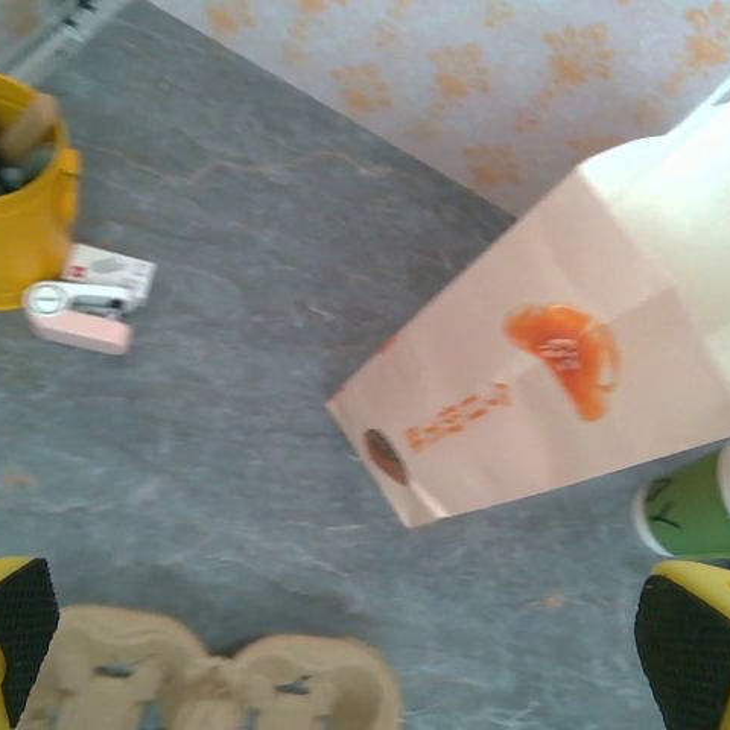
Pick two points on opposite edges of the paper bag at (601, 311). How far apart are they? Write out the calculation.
Real size: about 11.0 cm
Opposite edges: (544, 197), (672, 452)
Size in the image = sqrt((672 - 544)^2 + (452 - 197)^2) = 285 px
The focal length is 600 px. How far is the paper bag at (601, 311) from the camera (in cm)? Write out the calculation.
Depth = focal length * real size / size in the image = 600 * 11.0 / 285 = 23.2 cm
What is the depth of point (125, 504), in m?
0.374
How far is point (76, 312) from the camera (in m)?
0.390
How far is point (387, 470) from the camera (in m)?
0.409
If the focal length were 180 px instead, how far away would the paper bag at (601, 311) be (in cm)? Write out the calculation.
Depth = focal length * real size / size in the image = 180 * 11.0 / 285 = 6.9 cm
